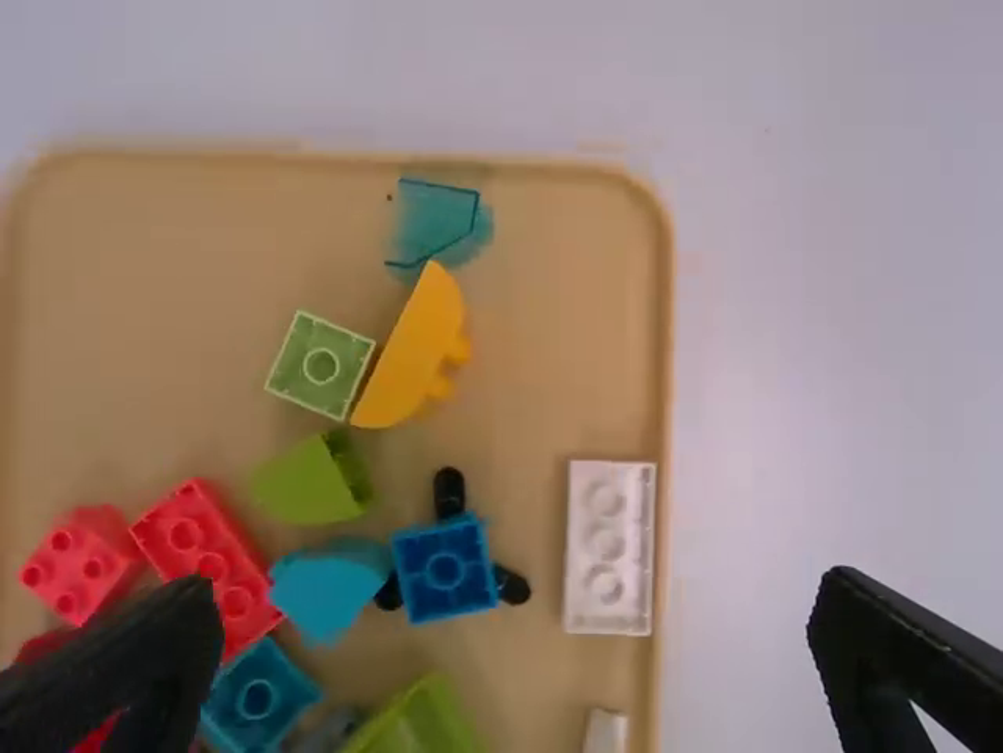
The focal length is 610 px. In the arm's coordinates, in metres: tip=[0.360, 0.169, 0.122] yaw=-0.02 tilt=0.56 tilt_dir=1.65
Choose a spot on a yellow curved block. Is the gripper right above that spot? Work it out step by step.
Yellow curved block: pixel (427, 338)
Where the gripper would land: (540, 505)
Offset right in the picture ≈ -0.039 m
Offset up in the picture ≈ 0.062 m
Picture right, in the arm's axes = (cos(yaw), sin(yaw)) = (cos(-0.02), sin(-0.02)) = (1.000, -0.020)
Picture up, in the arm's axes = (-sin(yaw), cos(yaw)) = (0.020, 1.000)
Move = offset right × picture right + offset up × picture up = -0.039 × (1.000, -0.020) + 0.062 × (0.020, 1.000) = (-0.038, 0.063) m
Goal = tip + move = (0.360, 0.169) + (-0.038, 0.063) = (0.322, 0.232) m
Length of the move = √((-0.038)² + 0.063²) = 0.074 m
Lined up (within 0.02 m)? 0.074 ≥ 0.02, so no
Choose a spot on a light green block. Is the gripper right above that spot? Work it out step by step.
Light green block: pixel (322, 361)
Where the gripper would land: (540, 505)
Offset right in the picture ≈ -0.080 m
Offset up in the picture ≈ 0.055 m
Picture right, in the arm's axes = (cos(yaw), sin(yaw)) = (cos(-0.02), sin(-0.02)) = (1.000, -0.020)
Picture up, in the arm's axes = (-sin(yaw), cos(yaw)) = (0.020, 1.000)
Move = offset right × picture right + offset up × picture up = -0.080 × (1.000, -0.020) + 0.055 × (0.020, 1.000) = (-0.079, 0.057) m
Goal = tip + move = (0.360, 0.169) + (-0.079, 0.057) = (0.281, 0.226) m
Length of the move = √((-0.079)² + 0.057²) = 0.097 m
Lined up (within 0.02 m)? 0.097 ≥ 0.02, so no
